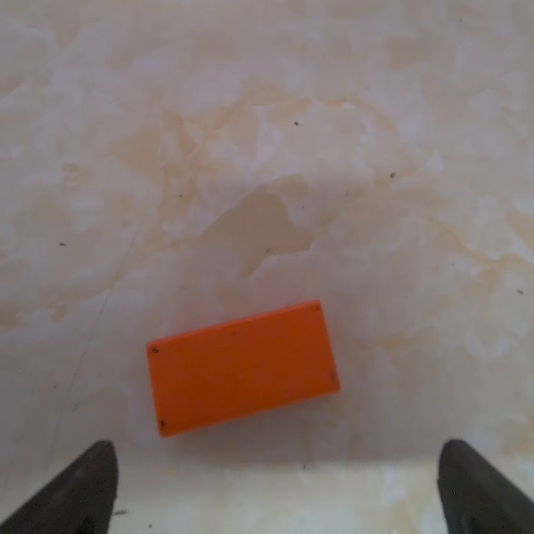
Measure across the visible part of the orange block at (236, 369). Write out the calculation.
True span ≈ 6.1 cm
Edges: (152, 390), (331, 346)
Apparent span = √((331 - 152)² + (390 - 346)²) = 184 px
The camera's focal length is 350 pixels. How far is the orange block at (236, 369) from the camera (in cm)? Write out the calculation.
Depth = focal length × true span / apparent span = 350 × 6.1 / 184 = 11.6 cm
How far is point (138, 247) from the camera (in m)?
0.14
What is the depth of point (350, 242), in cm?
14.0
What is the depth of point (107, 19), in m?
0.16
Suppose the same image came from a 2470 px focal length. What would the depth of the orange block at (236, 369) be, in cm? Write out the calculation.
Depth = focal length × true span / apparent span = 2470 × 6.1 / 184 = 81.9 cm
